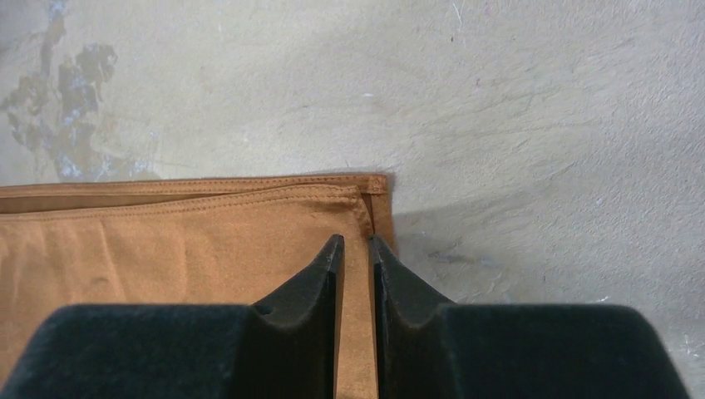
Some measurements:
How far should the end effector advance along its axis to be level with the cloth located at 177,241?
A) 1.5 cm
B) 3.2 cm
B
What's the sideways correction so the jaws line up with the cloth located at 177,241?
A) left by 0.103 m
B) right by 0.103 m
A
